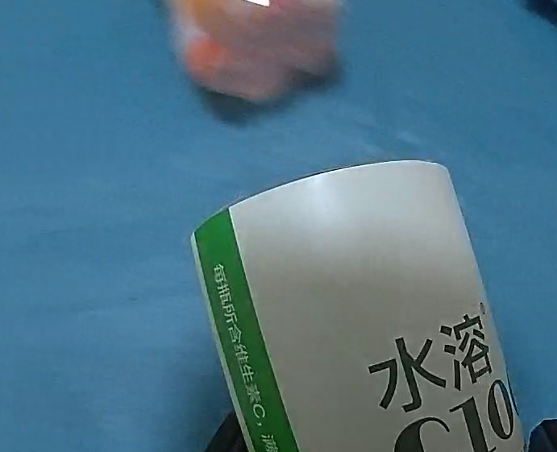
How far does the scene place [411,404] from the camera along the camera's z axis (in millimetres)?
73

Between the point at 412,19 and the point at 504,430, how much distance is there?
0.194m

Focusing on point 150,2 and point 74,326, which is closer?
point 74,326

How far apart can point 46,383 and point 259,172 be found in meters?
0.113

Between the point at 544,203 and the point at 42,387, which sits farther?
the point at 544,203

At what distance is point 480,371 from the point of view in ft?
0.256

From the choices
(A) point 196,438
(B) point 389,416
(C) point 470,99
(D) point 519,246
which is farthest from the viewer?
(C) point 470,99

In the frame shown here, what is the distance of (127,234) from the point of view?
0.599 feet

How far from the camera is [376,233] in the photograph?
80 millimetres

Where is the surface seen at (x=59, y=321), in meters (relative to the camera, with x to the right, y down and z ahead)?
(-0.084, 0.032, 0.173)

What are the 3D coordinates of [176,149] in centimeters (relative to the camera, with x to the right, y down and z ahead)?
(-4.1, -3.0, 19.3)

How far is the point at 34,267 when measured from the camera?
0.589 ft

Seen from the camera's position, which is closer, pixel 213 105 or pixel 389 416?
pixel 389 416

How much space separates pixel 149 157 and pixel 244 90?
4.5 cm

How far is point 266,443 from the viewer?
0.082m

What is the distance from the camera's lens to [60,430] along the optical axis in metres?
0.160

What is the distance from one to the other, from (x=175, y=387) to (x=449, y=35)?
19.0 centimetres

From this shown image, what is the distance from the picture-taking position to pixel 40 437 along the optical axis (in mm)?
159

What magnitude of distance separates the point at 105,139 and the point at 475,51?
0.166 m

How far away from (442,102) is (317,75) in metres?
0.054

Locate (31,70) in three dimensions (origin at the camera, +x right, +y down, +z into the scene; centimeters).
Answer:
(-12.0, -7.6, 20.9)

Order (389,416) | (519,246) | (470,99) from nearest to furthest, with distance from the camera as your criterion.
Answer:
(389,416) → (519,246) → (470,99)

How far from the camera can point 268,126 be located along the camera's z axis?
0.196m
